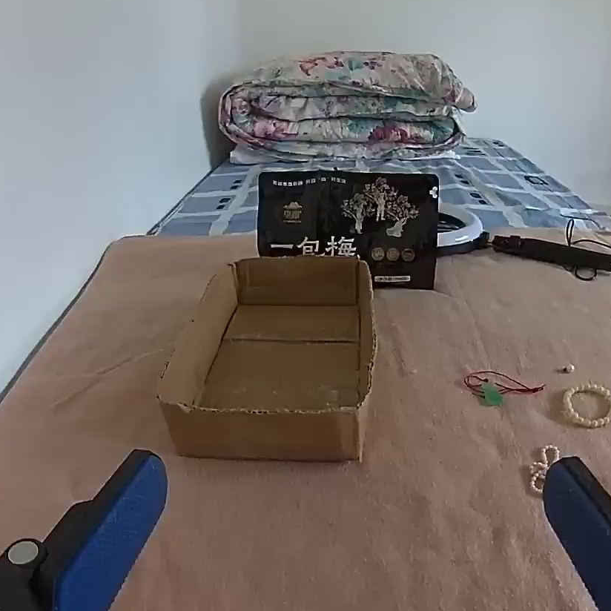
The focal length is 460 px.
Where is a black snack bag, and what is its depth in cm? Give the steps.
Pixel: (349, 227)
Edge pixels: (256, 223), (438, 232)
Size in the image = √((438 − 256)² + (232 − 223)²) = 182 px
Actual size ≈ 23.6 cm
Distance = focal length × actual size / size in the image = 460 × 23.6 / 182 = 59.6 cm
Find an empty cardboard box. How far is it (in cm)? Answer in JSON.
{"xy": [273, 364], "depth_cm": 46.0}
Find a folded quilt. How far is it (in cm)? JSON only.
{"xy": [349, 101], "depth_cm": 118.9}
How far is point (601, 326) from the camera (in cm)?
51.9
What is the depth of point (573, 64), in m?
1.49
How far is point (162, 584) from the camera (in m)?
0.26
